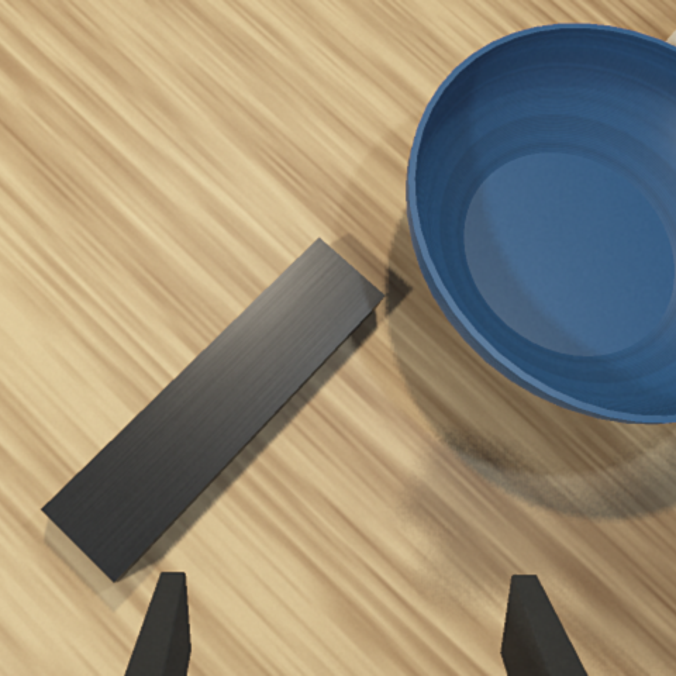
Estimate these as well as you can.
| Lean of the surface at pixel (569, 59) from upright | 29° |
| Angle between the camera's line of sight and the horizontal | 69° |
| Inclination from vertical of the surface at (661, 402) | 38° |
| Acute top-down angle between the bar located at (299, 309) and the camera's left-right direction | 49° |
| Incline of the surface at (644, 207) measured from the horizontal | 2° |
